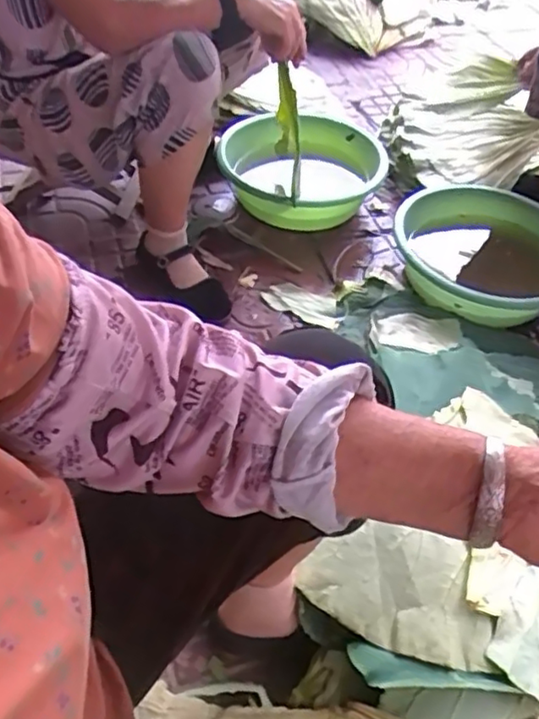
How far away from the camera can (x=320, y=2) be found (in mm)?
1874

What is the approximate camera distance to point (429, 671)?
24.80 inches

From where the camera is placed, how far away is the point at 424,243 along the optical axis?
1327 mm

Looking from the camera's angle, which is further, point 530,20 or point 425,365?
point 530,20

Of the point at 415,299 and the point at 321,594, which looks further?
the point at 415,299

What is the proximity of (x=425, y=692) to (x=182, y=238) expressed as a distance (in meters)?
0.806

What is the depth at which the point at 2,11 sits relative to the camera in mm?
952

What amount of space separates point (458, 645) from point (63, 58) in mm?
1019

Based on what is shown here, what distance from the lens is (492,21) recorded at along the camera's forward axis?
2.105 metres

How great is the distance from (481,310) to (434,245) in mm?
313

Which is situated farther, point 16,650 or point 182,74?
point 182,74

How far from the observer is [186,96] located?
0.899 meters

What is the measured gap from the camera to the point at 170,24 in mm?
884

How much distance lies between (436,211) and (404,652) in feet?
3.053

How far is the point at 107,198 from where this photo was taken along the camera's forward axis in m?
1.284

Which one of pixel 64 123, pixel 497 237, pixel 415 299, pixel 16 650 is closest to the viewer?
pixel 16 650

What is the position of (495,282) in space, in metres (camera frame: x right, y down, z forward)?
(0.466, -0.159, 1.284)

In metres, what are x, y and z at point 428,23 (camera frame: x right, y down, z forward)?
(0.513, -1.083, 2.020)

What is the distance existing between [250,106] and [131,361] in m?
1.344

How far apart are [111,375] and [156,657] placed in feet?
0.798

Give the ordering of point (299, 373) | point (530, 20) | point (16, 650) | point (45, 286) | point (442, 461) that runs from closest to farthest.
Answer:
point (16, 650) < point (45, 286) < point (442, 461) < point (299, 373) < point (530, 20)

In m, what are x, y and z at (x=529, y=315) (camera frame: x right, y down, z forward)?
(0.445, -0.075, 1.063)

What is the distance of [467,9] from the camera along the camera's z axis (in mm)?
2266
